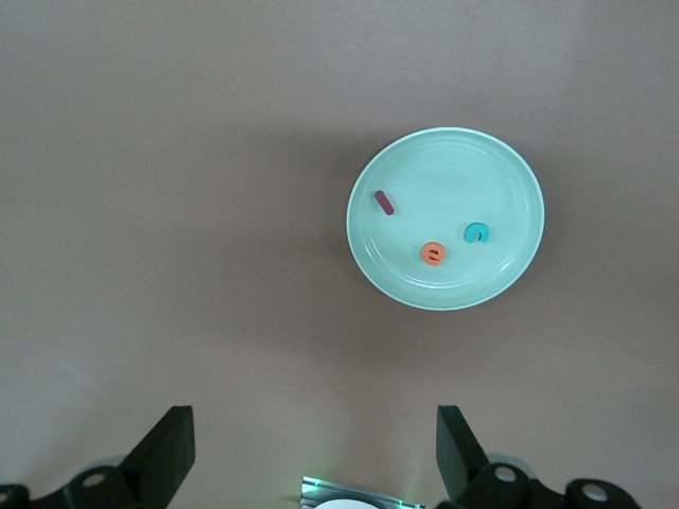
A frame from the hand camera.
- what is distance of the green plate located at (498, 180) to the camera
- I'd say 413 mm.
- Does the green plate located at (498, 180) appear on the left or right relative to the tool tip?
- The green plate located at (498, 180)? right.
- Up or down in the image to point at the green plate located at (498, 180)?
- Head up to aim at the green plate located at (498, 180).
